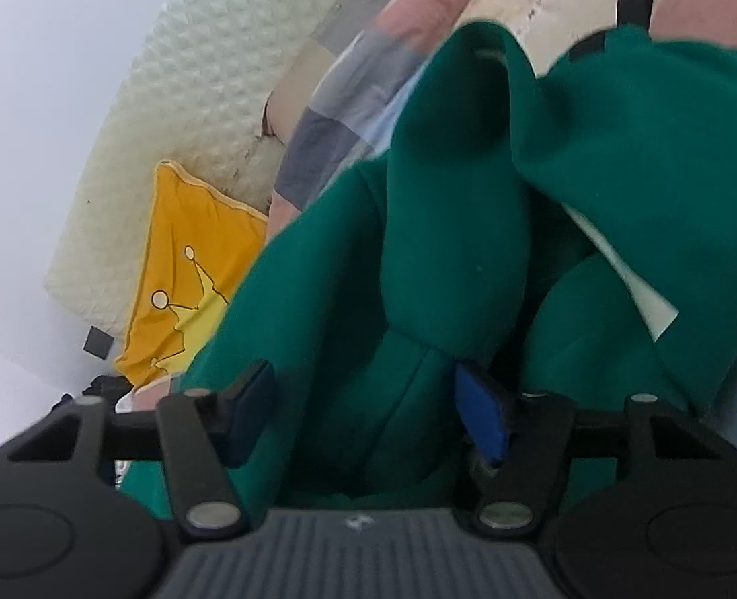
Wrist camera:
The spot at pixel (641, 7) is more remote from the camera than the spot at pixel (623, 540) by 0.217 m.
Comparing how far the spot at pixel (352, 47) and the spot at pixel (175, 417) are from the camera, the nearer is the spot at pixel (175, 417).
The spot at pixel (175, 417) and the spot at pixel (238, 218) are 1.020 m apart.
Seen from the camera, the spot at pixel (91, 252) lies at a depth of 1.146 m.
The 3D distance between the spot at pixel (352, 47) and the spot at pixel (91, 252) comes to 0.903 m.
